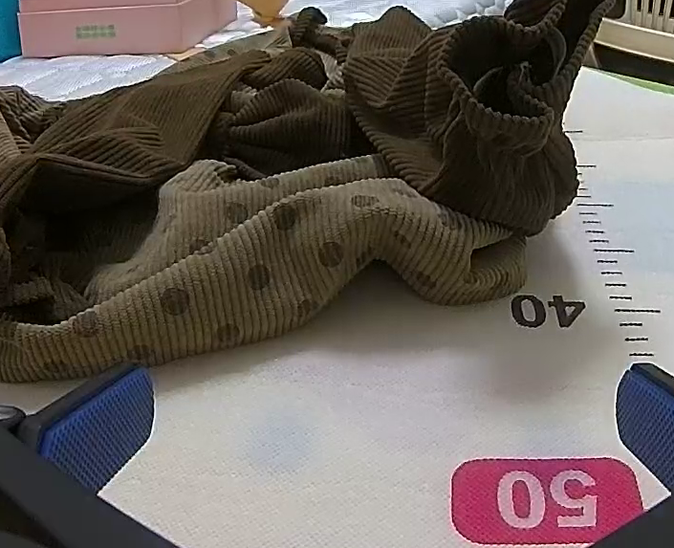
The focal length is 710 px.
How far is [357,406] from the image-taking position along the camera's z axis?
0.795 feet

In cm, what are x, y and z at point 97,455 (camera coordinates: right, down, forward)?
(-3.9, 3.0, 10.8)

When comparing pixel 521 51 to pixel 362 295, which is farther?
pixel 362 295

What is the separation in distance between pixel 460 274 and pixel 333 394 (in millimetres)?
66

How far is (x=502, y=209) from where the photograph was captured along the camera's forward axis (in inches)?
10.44

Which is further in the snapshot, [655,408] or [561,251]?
[561,251]

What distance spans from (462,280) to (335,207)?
56 millimetres

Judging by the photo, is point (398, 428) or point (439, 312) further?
point (439, 312)

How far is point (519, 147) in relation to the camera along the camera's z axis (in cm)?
23.6

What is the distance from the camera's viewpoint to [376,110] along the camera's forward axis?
0.34 metres

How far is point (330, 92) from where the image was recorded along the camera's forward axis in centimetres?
39.6

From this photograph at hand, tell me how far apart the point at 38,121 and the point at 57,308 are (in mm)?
220

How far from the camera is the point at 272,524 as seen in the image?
20.0 centimetres

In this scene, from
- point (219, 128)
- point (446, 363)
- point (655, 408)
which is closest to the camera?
point (655, 408)

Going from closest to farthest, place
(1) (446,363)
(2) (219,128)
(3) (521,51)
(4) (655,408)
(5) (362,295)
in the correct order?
(4) (655,408)
(3) (521,51)
(1) (446,363)
(5) (362,295)
(2) (219,128)

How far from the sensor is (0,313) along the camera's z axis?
0.24 m

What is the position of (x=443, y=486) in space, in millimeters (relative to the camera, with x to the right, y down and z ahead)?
(32, 65, 210)

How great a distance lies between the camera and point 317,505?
0.21m

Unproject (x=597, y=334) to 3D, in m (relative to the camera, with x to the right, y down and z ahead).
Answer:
(0.103, 0.025, 0.270)

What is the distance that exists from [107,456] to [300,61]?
37.5 centimetres

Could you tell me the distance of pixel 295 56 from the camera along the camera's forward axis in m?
0.45

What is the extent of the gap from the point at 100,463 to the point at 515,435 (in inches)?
6.08

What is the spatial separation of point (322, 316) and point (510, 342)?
2.96 inches
